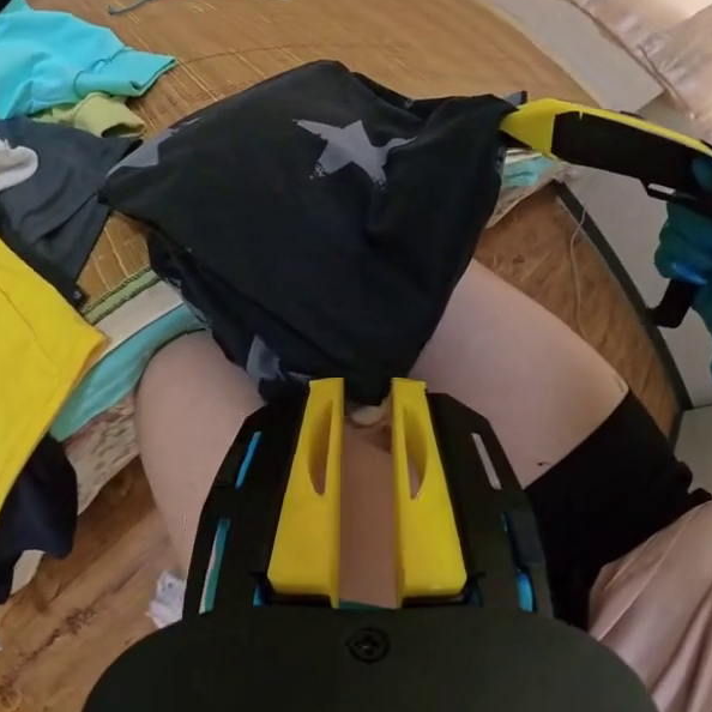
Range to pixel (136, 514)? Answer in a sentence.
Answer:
That's 582 mm.
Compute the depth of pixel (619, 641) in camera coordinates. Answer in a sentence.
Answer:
I'd estimate 113 mm.
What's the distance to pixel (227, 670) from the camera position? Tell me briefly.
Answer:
Roughly 37 mm from the viewpoint.
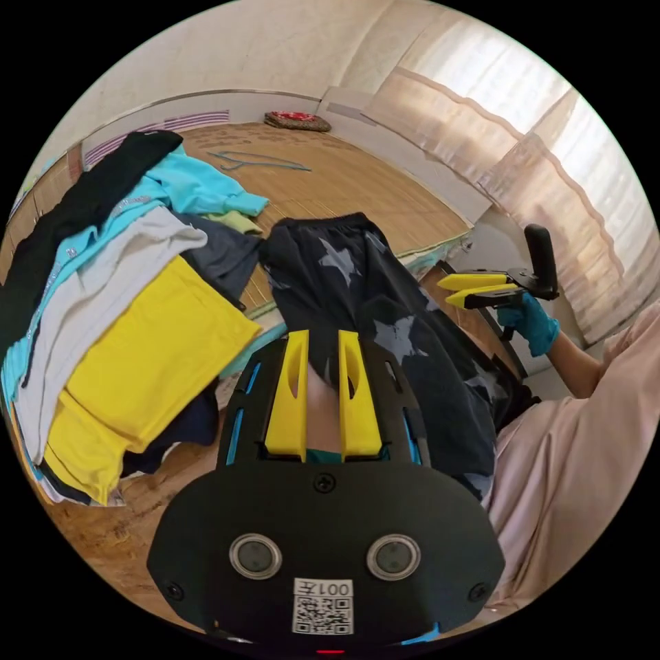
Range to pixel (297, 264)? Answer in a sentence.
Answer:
That's 247 mm.
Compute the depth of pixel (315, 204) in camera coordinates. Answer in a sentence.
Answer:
I'd estimate 427 mm.
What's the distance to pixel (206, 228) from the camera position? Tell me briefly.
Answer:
Roughly 256 mm from the viewpoint.
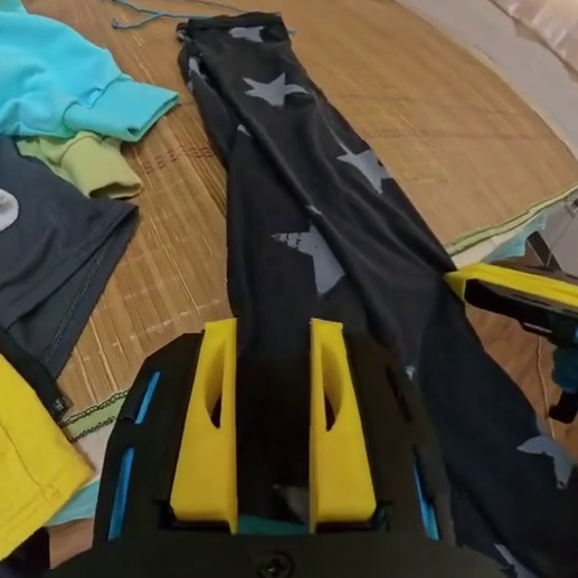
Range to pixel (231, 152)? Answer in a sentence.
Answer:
That's 259 mm.
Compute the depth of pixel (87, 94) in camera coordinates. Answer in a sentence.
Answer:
I'd estimate 235 mm.
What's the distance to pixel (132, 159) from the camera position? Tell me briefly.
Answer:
Roughly 242 mm from the viewpoint.
